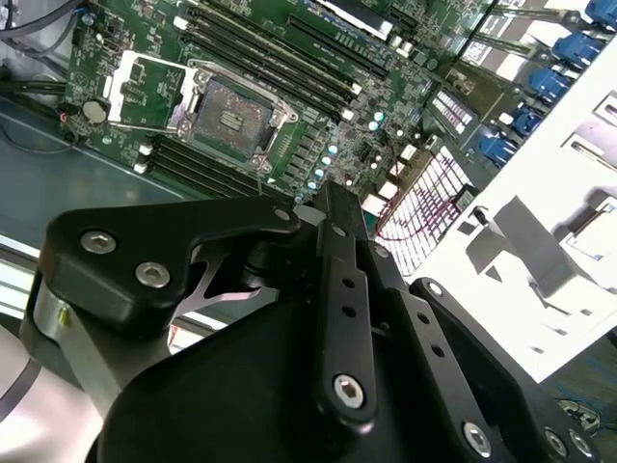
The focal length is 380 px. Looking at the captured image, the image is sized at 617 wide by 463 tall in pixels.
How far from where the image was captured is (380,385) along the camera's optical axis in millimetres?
80

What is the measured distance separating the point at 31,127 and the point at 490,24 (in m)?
0.407

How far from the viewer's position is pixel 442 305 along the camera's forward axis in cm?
11.4

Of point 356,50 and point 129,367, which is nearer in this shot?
point 129,367

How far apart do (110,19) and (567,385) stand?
2.241m

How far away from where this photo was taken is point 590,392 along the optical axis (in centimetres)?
182.1

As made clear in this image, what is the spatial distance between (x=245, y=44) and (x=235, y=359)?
0.972 feet

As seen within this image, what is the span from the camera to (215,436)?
0.056 meters

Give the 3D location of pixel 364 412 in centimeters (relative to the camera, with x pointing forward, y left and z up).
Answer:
(6.2, -0.9, -3.0)

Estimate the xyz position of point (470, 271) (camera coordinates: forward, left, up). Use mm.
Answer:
(442, -190, -50)

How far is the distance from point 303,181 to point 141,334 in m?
0.307

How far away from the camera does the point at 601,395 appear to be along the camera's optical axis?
183.4 cm

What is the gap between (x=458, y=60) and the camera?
0.303 m

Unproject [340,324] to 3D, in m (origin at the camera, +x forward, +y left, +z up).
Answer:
(0.080, -0.007, -0.020)

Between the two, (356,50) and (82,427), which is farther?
(82,427)

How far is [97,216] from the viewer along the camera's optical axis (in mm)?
82

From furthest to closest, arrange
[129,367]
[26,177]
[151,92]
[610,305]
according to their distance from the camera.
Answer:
[610,305], [151,92], [26,177], [129,367]

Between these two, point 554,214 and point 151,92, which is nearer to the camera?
point 151,92

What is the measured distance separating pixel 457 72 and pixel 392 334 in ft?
0.805

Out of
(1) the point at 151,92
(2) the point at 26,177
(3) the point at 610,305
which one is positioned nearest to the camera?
(2) the point at 26,177

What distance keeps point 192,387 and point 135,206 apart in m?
0.048

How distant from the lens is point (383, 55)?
1.012 feet

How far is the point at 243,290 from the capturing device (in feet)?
0.361
